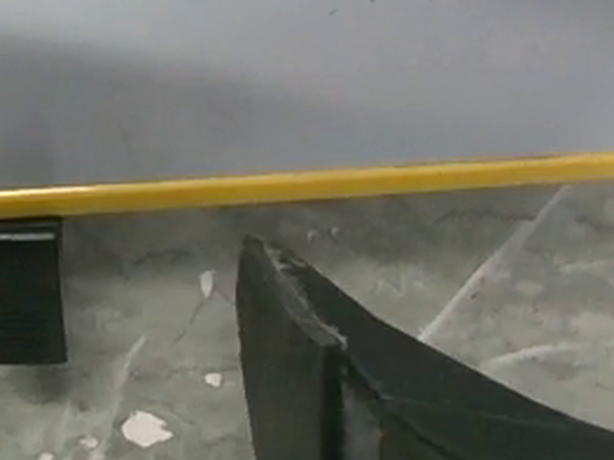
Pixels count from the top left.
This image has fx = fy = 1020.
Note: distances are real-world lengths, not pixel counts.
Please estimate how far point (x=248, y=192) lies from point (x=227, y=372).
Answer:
4.4 cm
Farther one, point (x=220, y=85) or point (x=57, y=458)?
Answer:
point (x=57, y=458)
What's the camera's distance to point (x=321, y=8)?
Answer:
12.9 cm
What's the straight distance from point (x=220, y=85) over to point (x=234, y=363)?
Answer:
6.7 cm
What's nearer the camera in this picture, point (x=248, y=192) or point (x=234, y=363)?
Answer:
point (x=248, y=192)
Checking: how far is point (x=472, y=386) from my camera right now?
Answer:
9.7 cm
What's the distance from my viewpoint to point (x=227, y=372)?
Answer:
18.8 cm
